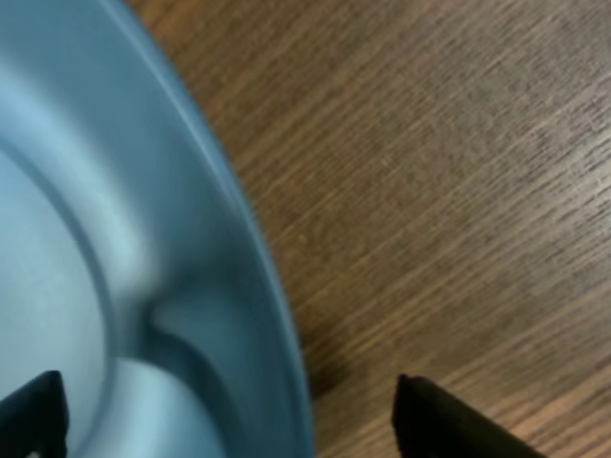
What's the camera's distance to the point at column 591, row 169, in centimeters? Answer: ~10.7 centimeters
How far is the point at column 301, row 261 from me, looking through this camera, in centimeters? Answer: ~10.8 centimeters
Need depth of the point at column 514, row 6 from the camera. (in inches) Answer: ~3.8 inches
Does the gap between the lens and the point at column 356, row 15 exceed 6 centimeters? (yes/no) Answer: Yes
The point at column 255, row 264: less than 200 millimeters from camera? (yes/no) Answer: Yes
